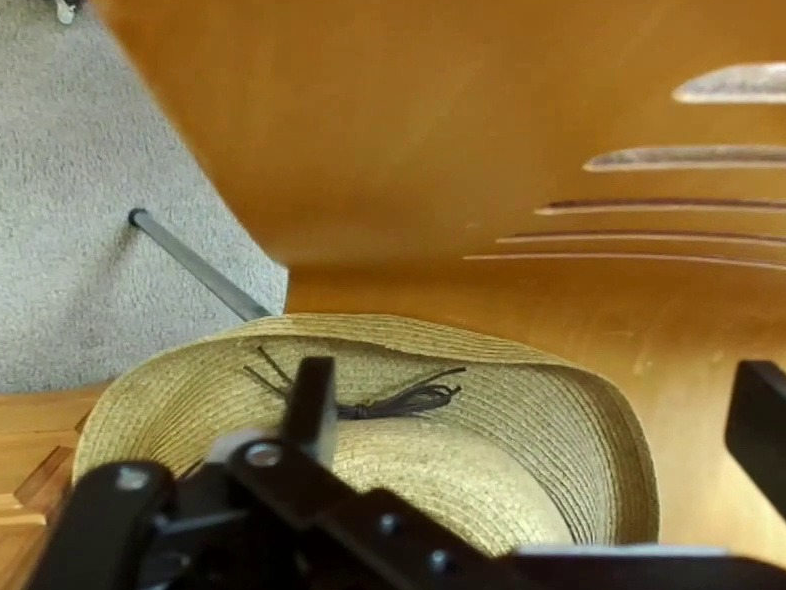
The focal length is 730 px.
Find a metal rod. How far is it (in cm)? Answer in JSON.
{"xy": [224, 288], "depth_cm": 51.6}
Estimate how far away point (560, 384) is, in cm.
42.8
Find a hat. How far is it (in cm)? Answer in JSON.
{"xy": [518, 476], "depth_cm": 33.1}
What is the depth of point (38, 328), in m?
0.733
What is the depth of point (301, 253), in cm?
29.0
